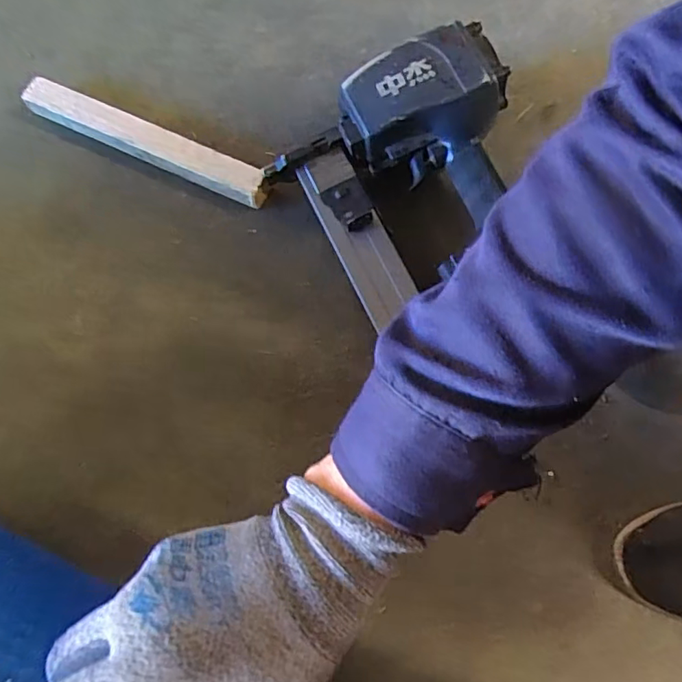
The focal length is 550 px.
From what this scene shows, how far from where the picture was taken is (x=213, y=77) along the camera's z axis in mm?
647

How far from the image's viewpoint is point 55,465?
513 millimetres

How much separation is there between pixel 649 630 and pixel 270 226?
1.677ft

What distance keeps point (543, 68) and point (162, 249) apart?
0.47 meters

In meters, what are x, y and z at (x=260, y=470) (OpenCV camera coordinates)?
(-0.074, 0.120, 0.508)

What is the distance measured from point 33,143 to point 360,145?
0.38 meters

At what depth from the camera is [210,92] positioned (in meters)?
0.64

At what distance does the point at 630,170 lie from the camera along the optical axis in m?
0.20

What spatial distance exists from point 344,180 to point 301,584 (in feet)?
1.41

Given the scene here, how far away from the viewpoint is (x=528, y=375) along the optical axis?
0.22 metres

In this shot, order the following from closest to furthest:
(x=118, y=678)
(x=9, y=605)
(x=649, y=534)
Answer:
1. (x=118, y=678)
2. (x=9, y=605)
3. (x=649, y=534)

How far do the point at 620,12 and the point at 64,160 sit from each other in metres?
0.67

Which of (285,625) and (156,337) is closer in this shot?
(285,625)

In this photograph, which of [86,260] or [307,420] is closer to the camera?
[307,420]

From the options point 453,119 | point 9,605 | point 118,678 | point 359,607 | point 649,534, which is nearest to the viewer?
point 118,678

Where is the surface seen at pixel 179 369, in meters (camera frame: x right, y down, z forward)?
(-0.157, 0.028, 0.533)

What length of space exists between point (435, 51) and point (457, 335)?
402 millimetres

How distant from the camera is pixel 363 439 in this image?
0.775 feet

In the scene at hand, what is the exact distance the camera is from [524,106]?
0.61 metres

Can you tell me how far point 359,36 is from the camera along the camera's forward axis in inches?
26.15

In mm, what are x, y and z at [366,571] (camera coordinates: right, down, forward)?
(11, 95, 226)

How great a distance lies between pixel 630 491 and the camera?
49.9 centimetres

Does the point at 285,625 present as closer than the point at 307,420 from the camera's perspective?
Yes
